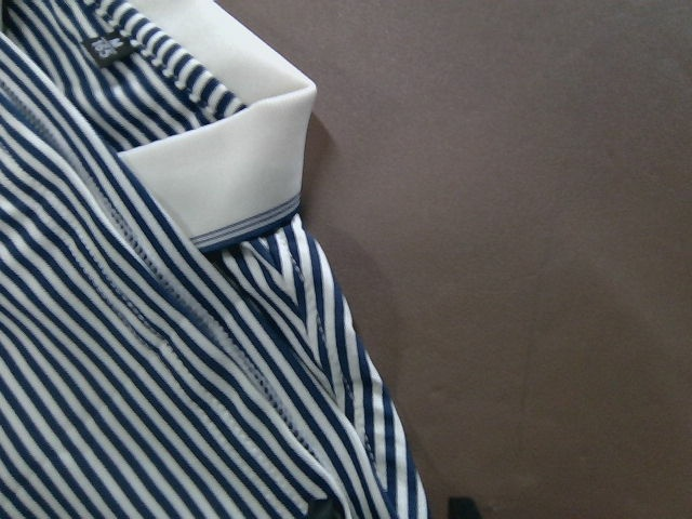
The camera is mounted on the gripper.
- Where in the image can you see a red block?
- Not in frame.
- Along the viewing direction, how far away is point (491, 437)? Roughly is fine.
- 150 millimeters.
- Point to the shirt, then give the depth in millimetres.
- (162, 378), 162 millimeters
